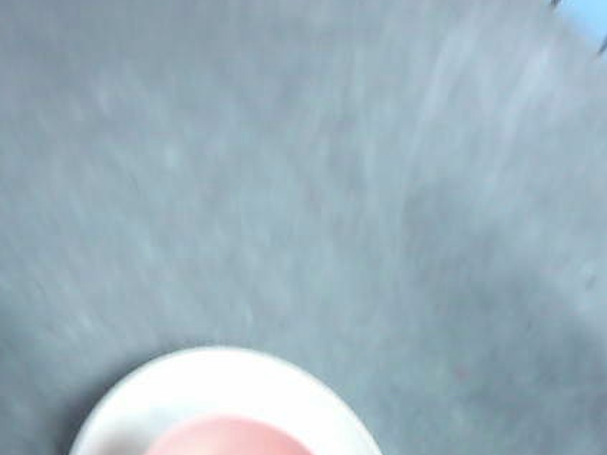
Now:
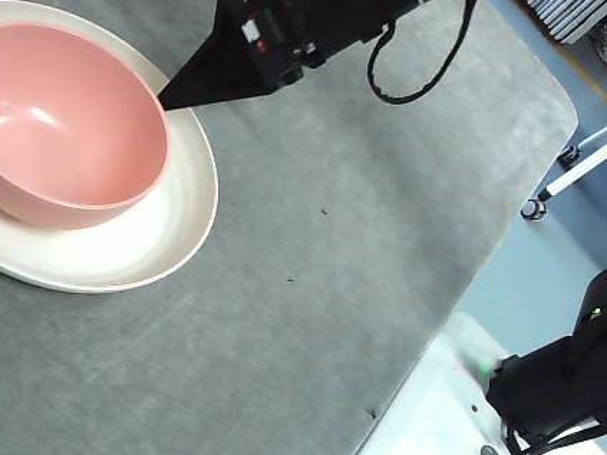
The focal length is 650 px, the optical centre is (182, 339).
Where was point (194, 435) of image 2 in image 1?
out of view
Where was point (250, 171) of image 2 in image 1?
out of view
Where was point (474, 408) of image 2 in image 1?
out of view
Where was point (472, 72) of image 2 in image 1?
out of view
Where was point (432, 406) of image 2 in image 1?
out of view
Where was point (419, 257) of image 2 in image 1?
out of view
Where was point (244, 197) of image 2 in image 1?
out of view
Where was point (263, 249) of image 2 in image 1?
out of view
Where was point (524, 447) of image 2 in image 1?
out of view
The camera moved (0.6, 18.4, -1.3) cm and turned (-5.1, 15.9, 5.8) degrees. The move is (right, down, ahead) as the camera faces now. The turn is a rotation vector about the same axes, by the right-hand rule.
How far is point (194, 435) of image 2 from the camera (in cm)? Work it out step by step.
Same point in image 1: out of view, so can't triangulate
Depth ≈ 37.2 cm
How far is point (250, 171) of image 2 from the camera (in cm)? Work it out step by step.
Same point in image 1: out of view, so can't triangulate
Depth ≈ 48.7 cm
